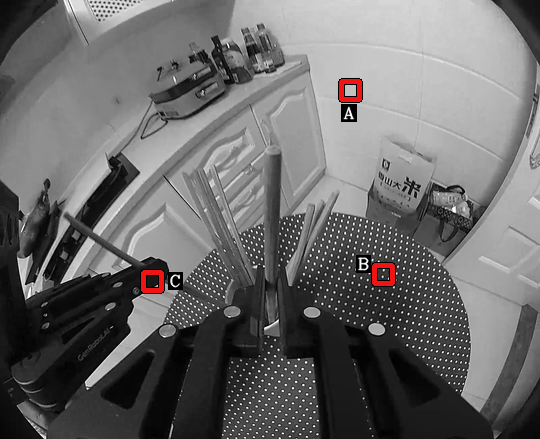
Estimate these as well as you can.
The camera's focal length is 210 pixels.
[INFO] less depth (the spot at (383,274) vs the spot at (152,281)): The spot at (152,281)
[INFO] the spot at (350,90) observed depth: 74.0 centimetres
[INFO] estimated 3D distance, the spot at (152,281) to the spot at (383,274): 30.8 centimetres
